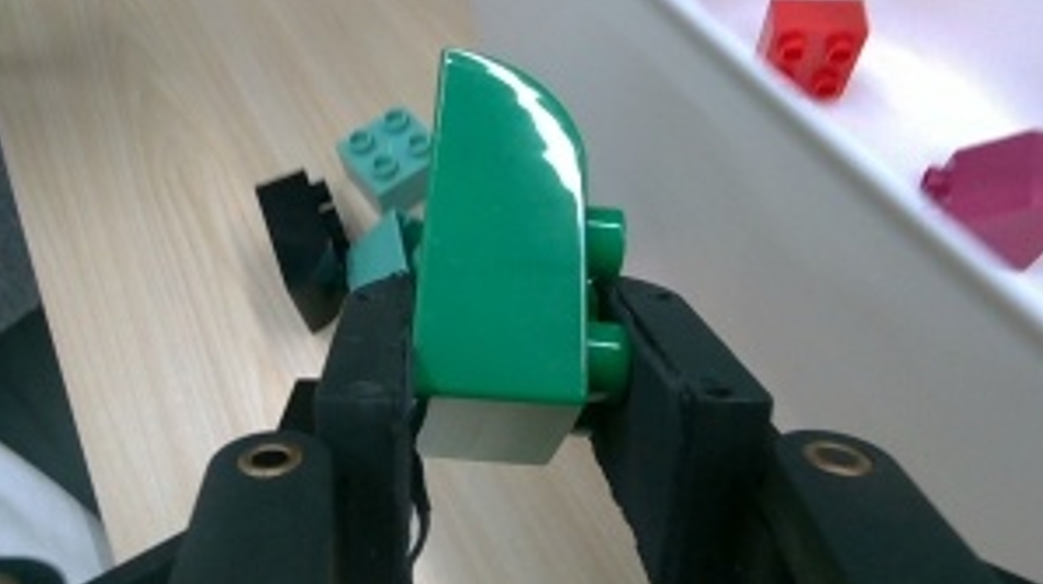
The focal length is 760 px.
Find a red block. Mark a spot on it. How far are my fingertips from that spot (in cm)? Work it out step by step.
Where the fingertips would meet: at (499, 345), depth ≈ 11.2 cm
Red block: at (813, 33), depth ≈ 26.6 cm
Forward = object depth − fingertip depth = 26.6 − 11.2 = 15.4 cm
Right of the fingertips ≈ 12.3 cm
Down from the fingertips ≈ -9.8 cm
Straight-line distance = √(forward² + right² + down²) = √(15.4² + 12.3² + (-9.8)²) = 22.0 cm
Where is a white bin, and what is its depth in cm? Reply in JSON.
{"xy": [999, 372], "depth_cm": 10.3}
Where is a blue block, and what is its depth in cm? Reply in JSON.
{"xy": [386, 148], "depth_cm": 28.7}
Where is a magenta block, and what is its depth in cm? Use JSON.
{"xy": [1009, 187], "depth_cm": 23.0}
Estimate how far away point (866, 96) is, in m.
0.29
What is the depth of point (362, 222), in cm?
29.5
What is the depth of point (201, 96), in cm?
34.0
